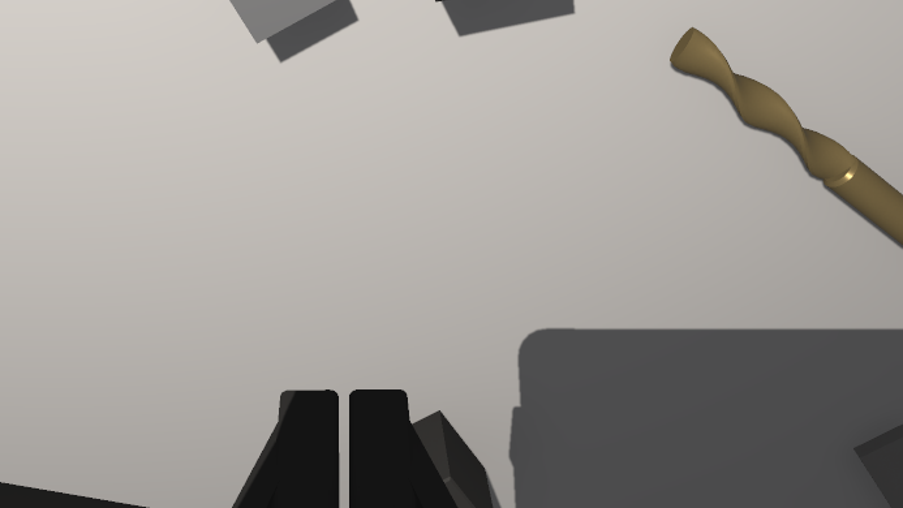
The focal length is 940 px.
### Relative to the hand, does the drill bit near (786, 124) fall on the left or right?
Right for the drill bit near (786, 124).

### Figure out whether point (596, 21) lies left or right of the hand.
Right, judging by the image.

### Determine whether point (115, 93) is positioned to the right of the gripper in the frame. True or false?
false

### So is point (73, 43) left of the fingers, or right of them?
The answer is left.

